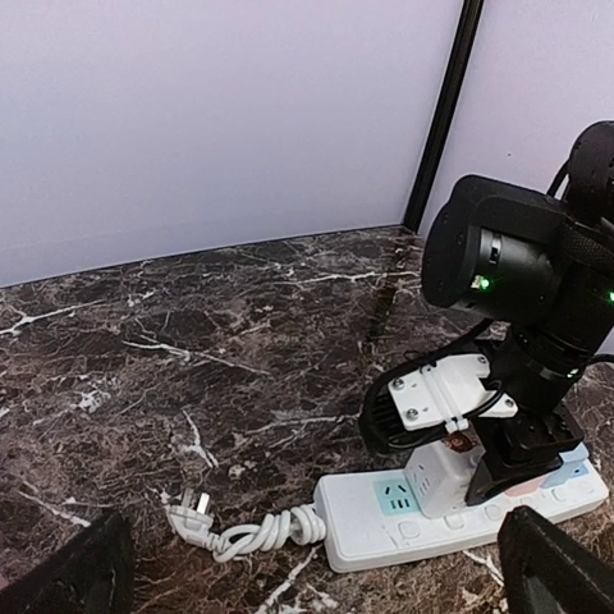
Which side, left or right, should the arm veer to avoid clipping the plug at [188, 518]?
Right.
Which way, right or left, should the robot turn its wrist to bring the plug to the middle of the picture?
Left.
